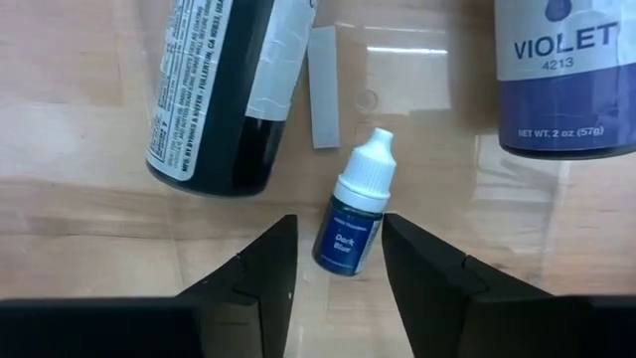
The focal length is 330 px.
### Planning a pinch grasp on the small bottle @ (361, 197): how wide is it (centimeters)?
1.6 cm

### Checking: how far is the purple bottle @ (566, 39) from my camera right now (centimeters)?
7.7 cm

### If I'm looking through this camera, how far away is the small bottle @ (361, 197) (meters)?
0.096 m

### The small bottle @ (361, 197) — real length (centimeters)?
4.8 cm

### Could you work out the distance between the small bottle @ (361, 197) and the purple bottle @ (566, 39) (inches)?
2.5 in

